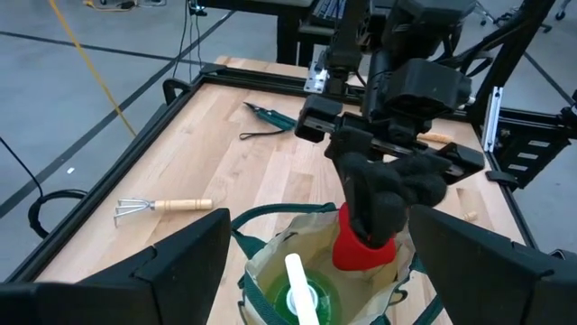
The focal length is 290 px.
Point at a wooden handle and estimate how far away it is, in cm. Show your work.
Position in the image: (167, 206)
Edges: (153, 205), (212, 205)
Apparent span = 212 - 153 = 59 px
Actual span ≈ 9.4 cm
Depth = focal length * actual span / apparent span = 290 * 9.4 / 59 = 46.2 cm
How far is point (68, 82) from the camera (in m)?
2.58
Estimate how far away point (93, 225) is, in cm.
46.9
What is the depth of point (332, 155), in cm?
29.6
